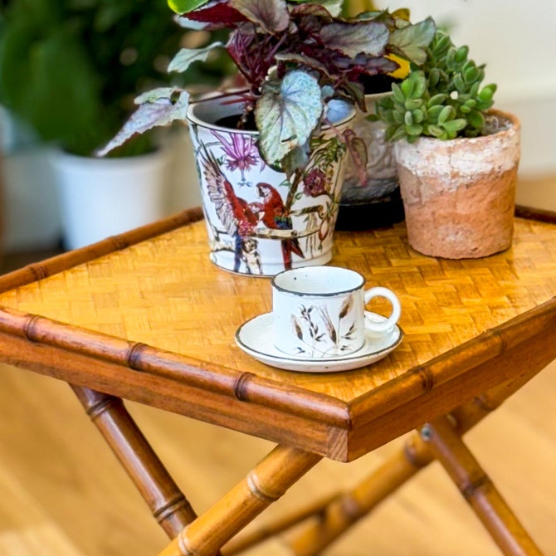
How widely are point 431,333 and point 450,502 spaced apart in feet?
2.75

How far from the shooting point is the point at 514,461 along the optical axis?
2.42m

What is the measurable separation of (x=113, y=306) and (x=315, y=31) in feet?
1.11

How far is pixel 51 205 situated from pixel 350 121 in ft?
5.41

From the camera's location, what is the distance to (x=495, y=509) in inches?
75.4

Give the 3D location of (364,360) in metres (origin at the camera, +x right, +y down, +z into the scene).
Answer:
(0.08, 0.07, 1.46)

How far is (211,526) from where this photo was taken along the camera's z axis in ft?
5.15

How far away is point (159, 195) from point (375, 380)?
1653 millimetres

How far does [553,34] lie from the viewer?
3.54 m

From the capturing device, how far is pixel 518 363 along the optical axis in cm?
157

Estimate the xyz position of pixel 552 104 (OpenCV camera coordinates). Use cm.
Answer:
(61, -38, 358)

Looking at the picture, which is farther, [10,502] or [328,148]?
[10,502]

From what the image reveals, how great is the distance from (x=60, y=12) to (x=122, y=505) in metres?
1.00

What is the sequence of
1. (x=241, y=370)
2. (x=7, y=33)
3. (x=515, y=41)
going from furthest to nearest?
(x=515, y=41), (x=7, y=33), (x=241, y=370)

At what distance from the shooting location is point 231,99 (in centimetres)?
172

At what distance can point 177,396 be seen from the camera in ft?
4.93

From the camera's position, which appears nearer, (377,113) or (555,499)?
(377,113)

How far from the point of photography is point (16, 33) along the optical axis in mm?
2780

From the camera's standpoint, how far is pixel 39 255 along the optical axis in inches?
126

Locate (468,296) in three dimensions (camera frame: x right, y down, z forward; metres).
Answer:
(0.19, 0.02, 1.62)

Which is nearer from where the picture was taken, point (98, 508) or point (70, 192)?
point (98, 508)

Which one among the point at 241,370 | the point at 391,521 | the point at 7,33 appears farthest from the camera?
the point at 7,33

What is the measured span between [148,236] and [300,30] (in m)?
0.33
